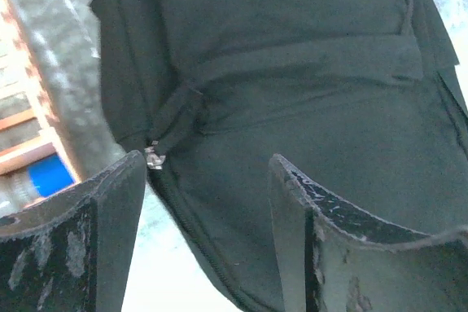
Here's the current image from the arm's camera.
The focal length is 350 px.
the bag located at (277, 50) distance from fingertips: 0.13m
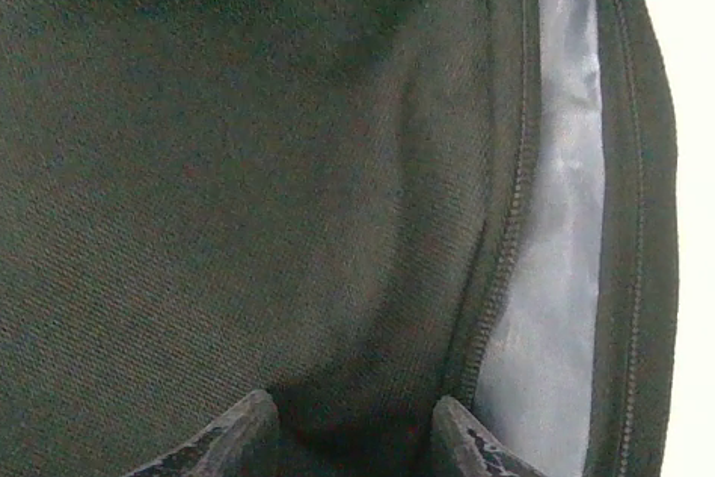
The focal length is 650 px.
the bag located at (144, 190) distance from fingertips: 0.07m
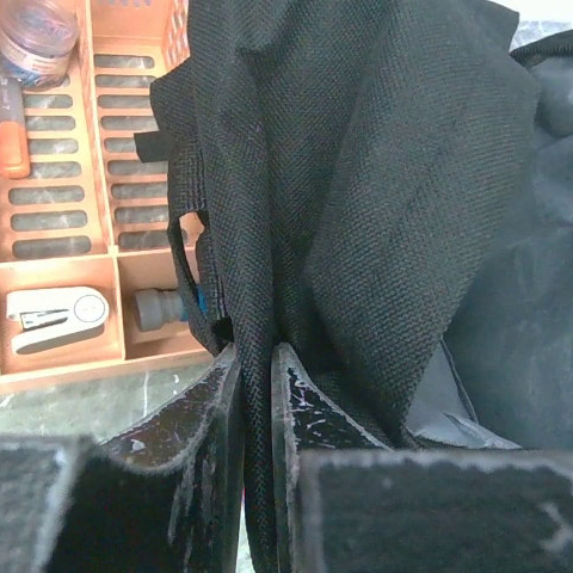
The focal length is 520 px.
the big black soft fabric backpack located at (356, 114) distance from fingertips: 0.08m
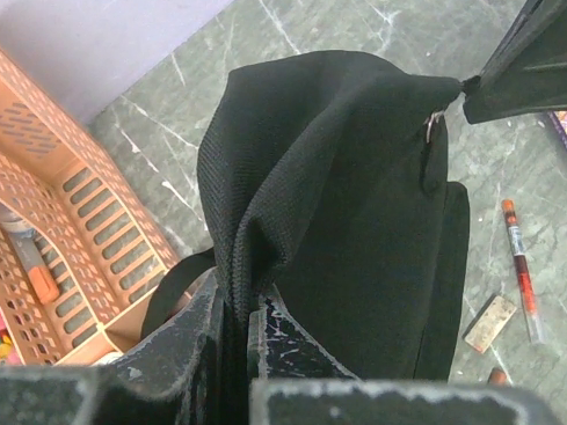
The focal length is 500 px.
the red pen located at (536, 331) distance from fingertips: 0.40m
